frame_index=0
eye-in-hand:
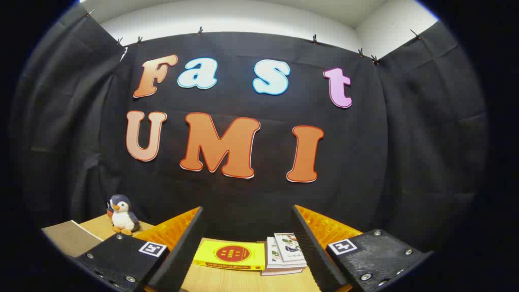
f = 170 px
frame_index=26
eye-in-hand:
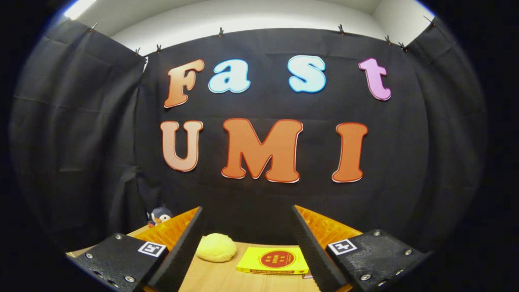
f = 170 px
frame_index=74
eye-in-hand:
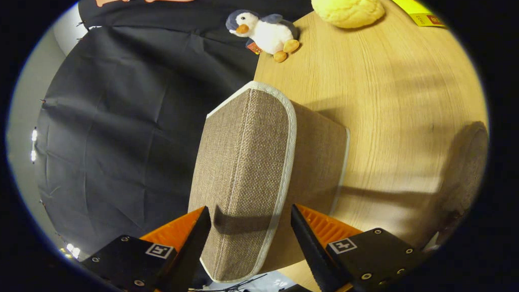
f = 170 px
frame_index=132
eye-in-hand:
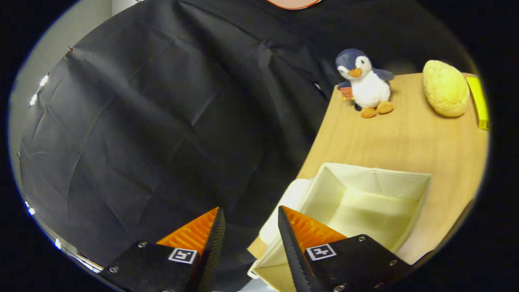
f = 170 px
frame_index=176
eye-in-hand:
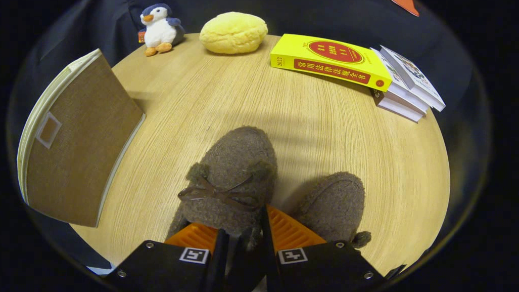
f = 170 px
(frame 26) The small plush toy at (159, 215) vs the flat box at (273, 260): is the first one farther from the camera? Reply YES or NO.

YES

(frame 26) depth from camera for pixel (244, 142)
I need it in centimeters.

79.2 cm

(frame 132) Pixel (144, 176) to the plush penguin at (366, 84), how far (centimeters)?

89.3 cm

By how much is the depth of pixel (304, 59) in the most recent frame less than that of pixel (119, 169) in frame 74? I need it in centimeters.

34.4 cm

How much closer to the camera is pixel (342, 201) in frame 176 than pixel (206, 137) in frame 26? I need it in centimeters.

72.0 cm

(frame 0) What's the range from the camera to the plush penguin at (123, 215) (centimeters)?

48.2 cm

